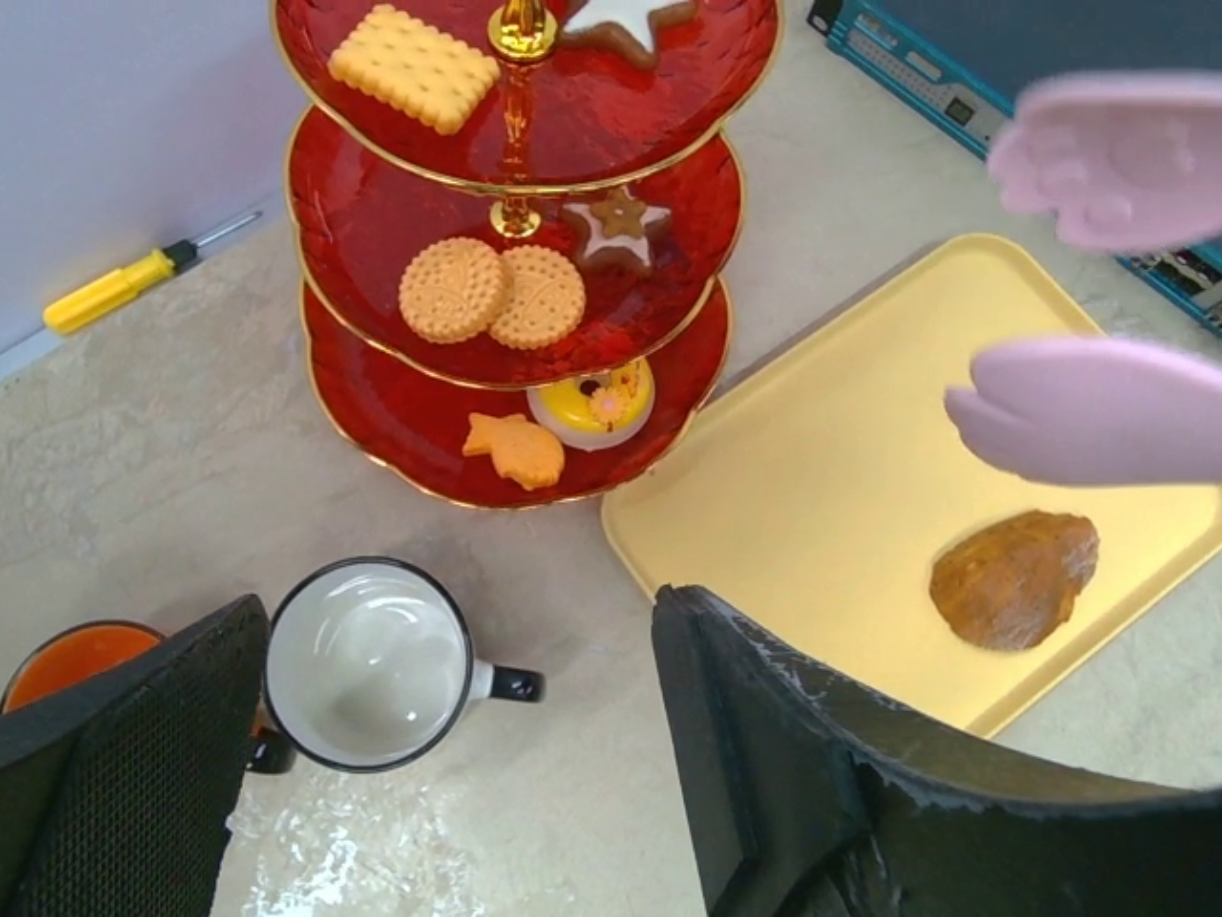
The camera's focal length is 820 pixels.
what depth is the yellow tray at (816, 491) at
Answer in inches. 17.9 in
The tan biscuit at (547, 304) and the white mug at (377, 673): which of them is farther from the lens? the white mug
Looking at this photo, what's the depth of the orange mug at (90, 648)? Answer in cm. 36.1 cm
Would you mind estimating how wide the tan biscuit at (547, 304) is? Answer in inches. 1.3 in
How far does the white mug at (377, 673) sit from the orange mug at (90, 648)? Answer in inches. 5.2 in
